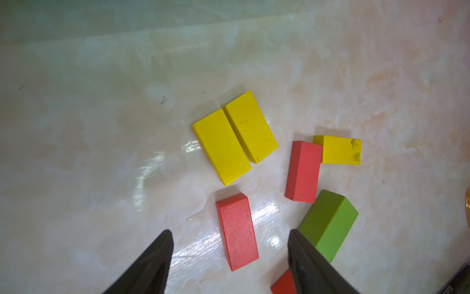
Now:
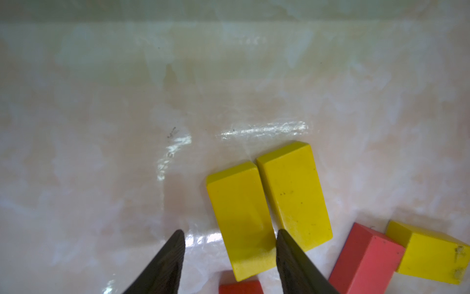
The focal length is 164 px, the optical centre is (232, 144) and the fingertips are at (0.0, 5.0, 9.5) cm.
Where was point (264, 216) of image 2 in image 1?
[233, 138]
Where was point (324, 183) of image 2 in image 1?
[267, 116]
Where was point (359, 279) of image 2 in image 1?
[301, 171]
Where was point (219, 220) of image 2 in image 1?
[205, 146]
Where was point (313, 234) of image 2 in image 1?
[265, 146]
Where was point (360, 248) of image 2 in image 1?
[298, 152]
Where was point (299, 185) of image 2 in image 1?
[249, 116]
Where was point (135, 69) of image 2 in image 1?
[131, 63]
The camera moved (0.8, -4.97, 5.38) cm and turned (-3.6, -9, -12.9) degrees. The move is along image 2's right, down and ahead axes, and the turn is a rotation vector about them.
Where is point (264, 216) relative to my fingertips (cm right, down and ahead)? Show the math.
Same point in image 1: (233, 138)
Lens distortion: small
Without the rotation = (233, 138) rotated by (3.6, 9, 12.9) degrees = (261, 131)
Parallax in y = 131 - 216 = -85 px
Pixels from centre = 131 - 144 = -13 px
Depth = (focal length * move down - pixels from centre * move ahead) / parallax = (164 * (-4.97) - (-13) * 5.38) / (-85) = (-815.08 - (-69.94)) / (-85) = -745.14 / (-85) = 8.8 cm
Right of the camera ~ 1.7 cm
Down from the camera ~ 3.6 cm
From the fingertips = (right, down, depth) - fingertips = (1.7, 3.6, 8.8) - (0.0, 5.0, 9.5) = (1.7, -1.4, -0.7) cm
Would the fingertips close on that exact spot? maybe
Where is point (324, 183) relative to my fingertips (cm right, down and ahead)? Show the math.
Same point in image 1: (267, 116)
Lens distortion: small, but non-square pixels can throw off triangulation
Depth by eye ~ 11.4 cm
Right of the camera ~ 6.4 cm
Down from the camera ~ 2.5 cm
From the fingertips = (right, down, depth) - fingertips = (6.4, 2.5, 11.4) - (0.0, 5.0, 9.5) = (6.4, -2.5, 1.9) cm
Would the fingertips close on that exact spot? no
